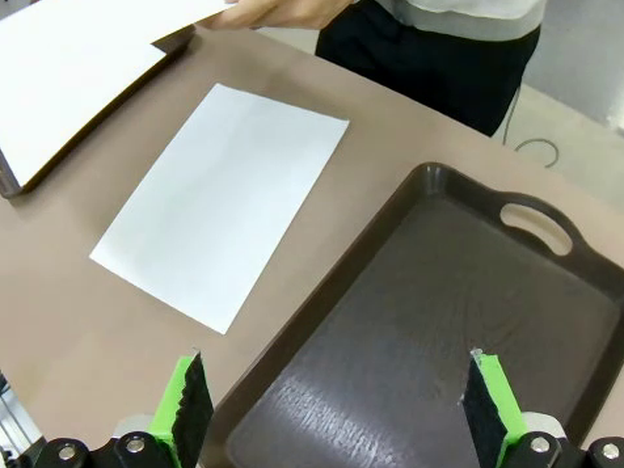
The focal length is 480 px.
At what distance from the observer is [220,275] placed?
1.538ft

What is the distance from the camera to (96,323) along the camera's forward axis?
18.52 inches

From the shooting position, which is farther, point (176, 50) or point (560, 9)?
point (560, 9)

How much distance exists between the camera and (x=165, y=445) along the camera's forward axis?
0.100 m

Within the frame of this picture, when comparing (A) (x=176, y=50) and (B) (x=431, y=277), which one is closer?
(B) (x=431, y=277)

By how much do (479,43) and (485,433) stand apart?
0.545 metres

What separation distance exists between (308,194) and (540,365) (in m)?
0.290

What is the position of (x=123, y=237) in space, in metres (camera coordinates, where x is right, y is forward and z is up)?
(-0.215, 0.518, -0.005)

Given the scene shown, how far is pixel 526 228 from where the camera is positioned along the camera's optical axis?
1.470ft

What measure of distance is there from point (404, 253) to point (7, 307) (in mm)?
476

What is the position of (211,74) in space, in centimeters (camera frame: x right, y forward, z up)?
(-13.6, 61.2, 21.5)

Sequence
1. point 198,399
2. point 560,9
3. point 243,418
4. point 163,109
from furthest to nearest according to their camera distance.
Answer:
point 560,9
point 163,109
point 243,418
point 198,399

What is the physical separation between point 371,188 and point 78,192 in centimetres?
36.6

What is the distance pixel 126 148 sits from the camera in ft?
1.890

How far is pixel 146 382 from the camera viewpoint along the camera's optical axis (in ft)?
1.408

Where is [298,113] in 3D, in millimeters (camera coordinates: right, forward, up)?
(-17, 550, 142)

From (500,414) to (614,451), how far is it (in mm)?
30

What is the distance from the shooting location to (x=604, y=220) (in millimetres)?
428

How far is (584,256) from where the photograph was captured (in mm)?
412

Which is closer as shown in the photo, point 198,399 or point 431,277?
point 198,399

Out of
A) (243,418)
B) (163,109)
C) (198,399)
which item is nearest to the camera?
(198,399)

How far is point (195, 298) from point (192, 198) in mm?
119

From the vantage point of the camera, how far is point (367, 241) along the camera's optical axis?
0.461m
